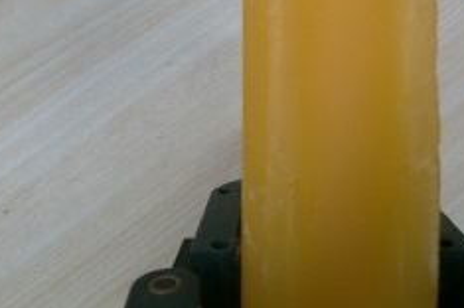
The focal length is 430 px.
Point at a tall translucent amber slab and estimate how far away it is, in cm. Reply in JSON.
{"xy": [340, 97], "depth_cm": 6.5}
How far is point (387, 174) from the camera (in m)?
0.066
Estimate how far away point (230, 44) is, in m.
0.179
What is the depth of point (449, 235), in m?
0.083
